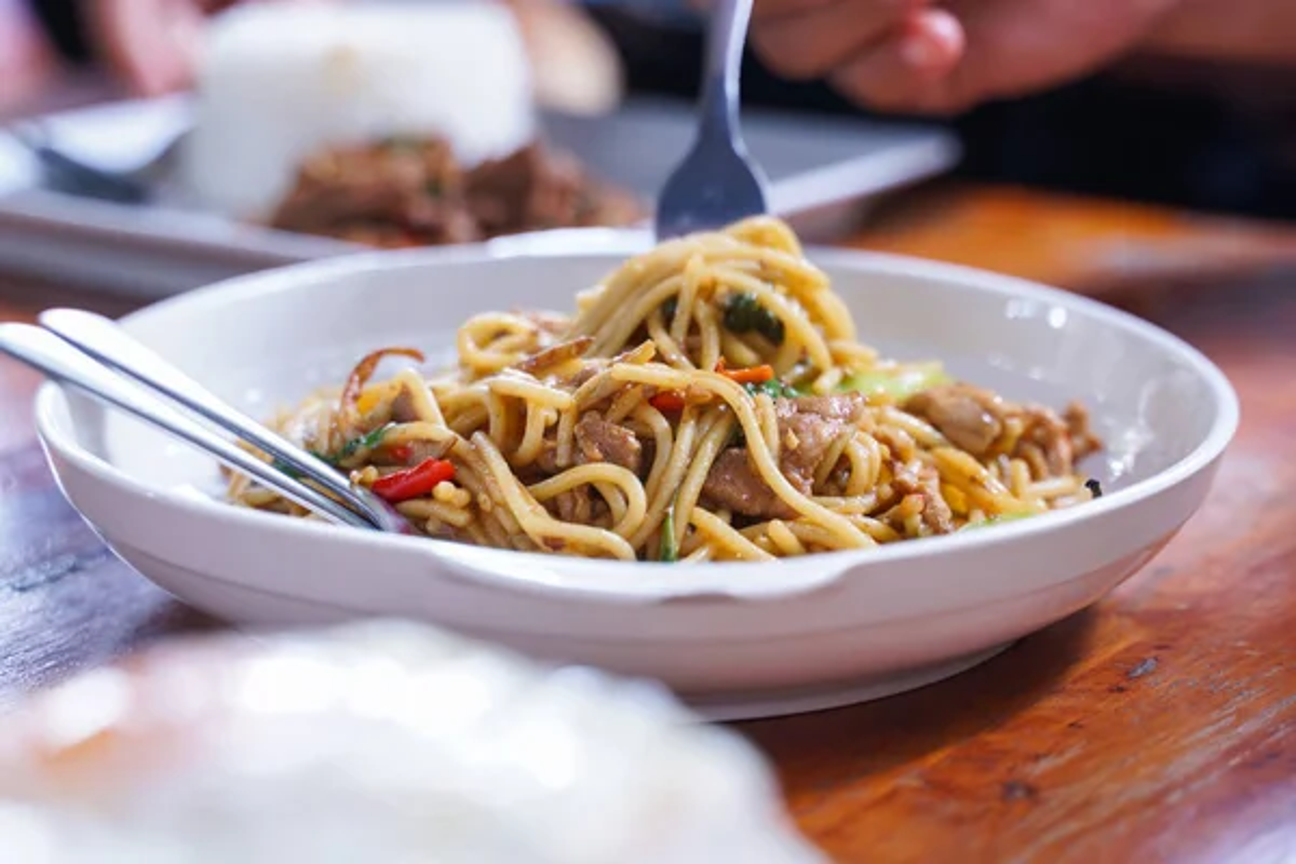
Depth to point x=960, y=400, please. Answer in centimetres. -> The camera is 51.3 cm from point x=960, y=400.
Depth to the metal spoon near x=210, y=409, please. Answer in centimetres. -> The camera is 46.3 cm from the metal spoon near x=210, y=409.
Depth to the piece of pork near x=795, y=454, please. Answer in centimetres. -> The camera is 47.9 cm from the piece of pork near x=795, y=454.
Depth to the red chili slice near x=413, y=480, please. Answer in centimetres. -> The camera is 47.6 cm from the red chili slice near x=413, y=480.
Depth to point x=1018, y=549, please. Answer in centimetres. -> The camera is 40.4 cm from point x=1018, y=549.
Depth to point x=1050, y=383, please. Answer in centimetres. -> The camera is 56.3 cm from point x=1050, y=383.
